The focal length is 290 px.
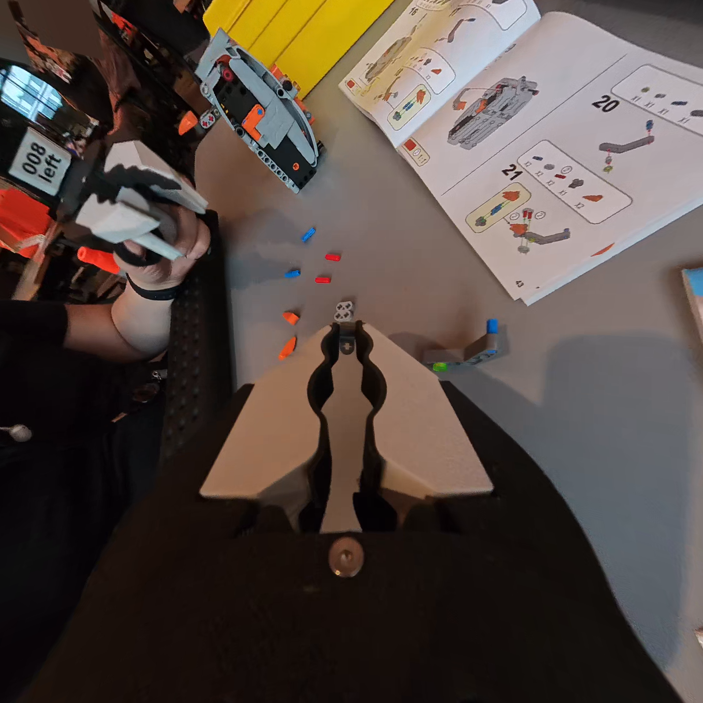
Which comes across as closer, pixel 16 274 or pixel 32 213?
pixel 32 213

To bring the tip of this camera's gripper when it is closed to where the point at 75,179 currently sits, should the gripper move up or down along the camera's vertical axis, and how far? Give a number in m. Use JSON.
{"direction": "up", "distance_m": 0.128}

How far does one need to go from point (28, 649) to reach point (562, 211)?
500mm

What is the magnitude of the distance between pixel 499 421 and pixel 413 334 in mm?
72

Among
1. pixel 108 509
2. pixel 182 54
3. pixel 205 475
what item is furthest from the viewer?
pixel 182 54

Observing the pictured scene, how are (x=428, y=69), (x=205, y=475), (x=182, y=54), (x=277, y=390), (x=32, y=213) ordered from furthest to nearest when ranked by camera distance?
(x=32, y=213) → (x=182, y=54) → (x=428, y=69) → (x=277, y=390) → (x=205, y=475)

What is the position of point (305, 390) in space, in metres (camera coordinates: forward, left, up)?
(0.093, 0.014, -0.012)

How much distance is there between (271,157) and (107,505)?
38.5cm

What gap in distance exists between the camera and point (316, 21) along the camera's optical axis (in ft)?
1.100

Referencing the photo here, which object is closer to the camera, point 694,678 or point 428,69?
point 694,678

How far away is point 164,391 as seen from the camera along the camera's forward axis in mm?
361

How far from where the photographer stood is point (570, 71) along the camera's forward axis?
0.180 metres

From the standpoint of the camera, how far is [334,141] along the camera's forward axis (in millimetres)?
320

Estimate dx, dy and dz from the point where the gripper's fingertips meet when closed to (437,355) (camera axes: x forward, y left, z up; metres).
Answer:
(0.016, -0.051, -0.015)

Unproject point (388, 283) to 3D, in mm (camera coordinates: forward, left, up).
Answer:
(217, -27, 50)

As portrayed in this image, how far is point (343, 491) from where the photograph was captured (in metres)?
0.185

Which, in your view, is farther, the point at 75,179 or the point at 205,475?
the point at 75,179

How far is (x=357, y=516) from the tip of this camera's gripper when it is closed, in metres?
0.113

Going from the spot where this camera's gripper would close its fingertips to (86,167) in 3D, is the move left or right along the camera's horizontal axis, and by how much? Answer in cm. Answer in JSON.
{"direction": "left", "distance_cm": 21.1}

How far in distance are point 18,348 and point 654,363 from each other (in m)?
0.531

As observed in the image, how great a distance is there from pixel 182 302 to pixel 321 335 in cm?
31.3

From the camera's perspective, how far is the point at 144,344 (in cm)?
43.5

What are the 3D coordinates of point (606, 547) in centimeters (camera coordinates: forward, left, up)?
(11.4, -9.9, -7.6)

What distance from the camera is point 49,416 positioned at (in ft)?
0.990

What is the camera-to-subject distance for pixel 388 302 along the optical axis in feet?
0.694

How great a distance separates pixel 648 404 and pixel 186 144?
398.2 centimetres

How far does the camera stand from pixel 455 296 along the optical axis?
0.601 ft
